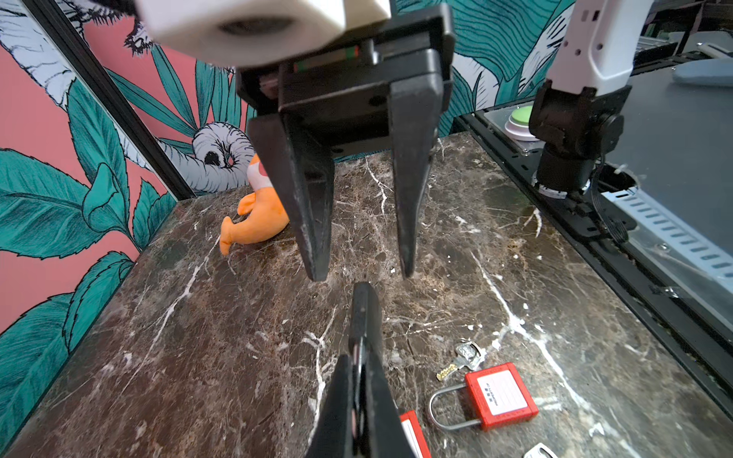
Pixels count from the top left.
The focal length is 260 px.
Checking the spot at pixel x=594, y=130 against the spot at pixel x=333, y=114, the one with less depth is the spot at pixel x=333, y=114.
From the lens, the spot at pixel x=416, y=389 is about 25.5cm away.
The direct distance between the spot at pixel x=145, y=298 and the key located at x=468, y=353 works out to 48.9cm.
